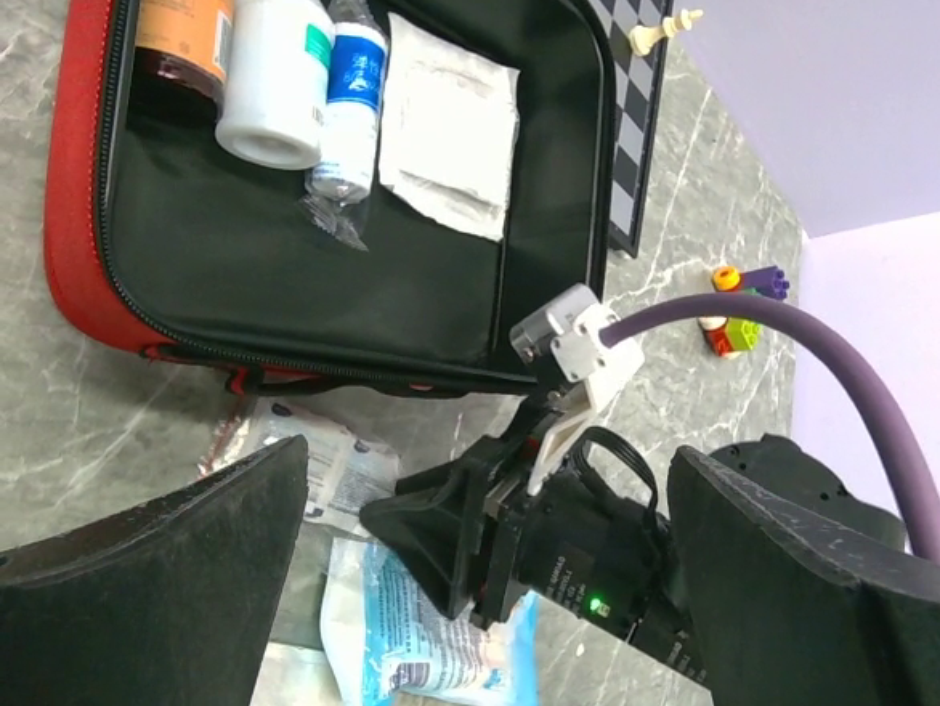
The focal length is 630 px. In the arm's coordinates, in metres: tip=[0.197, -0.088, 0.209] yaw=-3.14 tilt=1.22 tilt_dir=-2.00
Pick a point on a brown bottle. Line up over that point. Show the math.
Brown bottle: pixel (183, 34)
Going straight down, the gripper lands at: (163, 454)
Gap right in the image: about -0.029 m (as if seen from straight overhead; perspective puts the point's pixel right of the landing spot)
Gap up in the image: about 0.161 m
Image right, in the arm's axes = (cos(yaw), sin(yaw)) = (cos(-3.14), sin(-3.14)) = (-1.000, -0.002)
Image up, in the arm's axes = (-sin(yaw), cos(yaw)) = (0.002, -1.000)
Move = gap right * image right + gap up * image up = -0.029 * (-1.000, -0.002) + 0.161 * (0.002, -1.000) = (0.029, -0.161) m
New position = tip + move = (0.197, -0.088) + (0.029, -0.161) = (0.226, -0.249) m
Length of the move = sqrt(0.029^2 + (-0.161)^2) = 0.164 m
Lined up before moving (within 0.02 m)? 0.164 >= 0.02, so no
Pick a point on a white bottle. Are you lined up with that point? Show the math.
White bottle: pixel (276, 87)
Going straight down, the gripper lands at: (163, 454)
Gap right in the image: about 0.010 m
Gap up in the image: about 0.158 m
Image right, in the arm's axes = (cos(yaw), sin(yaw)) = (cos(-3.14), sin(-3.14)) = (-1.000, -0.002)
Image up, in the arm's axes = (-sin(yaw), cos(yaw)) = (0.002, -1.000)
Move = gap right * image right + gap up * image up = 0.010 * (-1.000, -0.002) + 0.158 * (0.002, -1.000) = (-0.010, -0.158) m
New position = tip + move = (0.197, -0.088) + (-0.010, -0.158) = (0.187, -0.246) m
Length of the move = sqrt((-0.010)^2 + (-0.158)^2) = 0.158 m
Lined up (within 0.02 m)? 0.158 >= 0.02, so no
